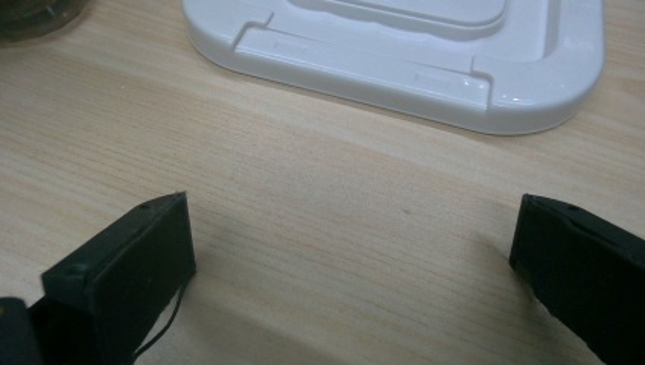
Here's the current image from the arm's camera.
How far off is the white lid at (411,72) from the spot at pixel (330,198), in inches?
2.1in

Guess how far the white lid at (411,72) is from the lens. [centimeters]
11.7cm

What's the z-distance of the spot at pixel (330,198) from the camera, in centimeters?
10.6cm

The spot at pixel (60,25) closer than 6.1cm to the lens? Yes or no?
no

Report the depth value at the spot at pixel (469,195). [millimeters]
106mm

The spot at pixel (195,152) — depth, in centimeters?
11.4cm

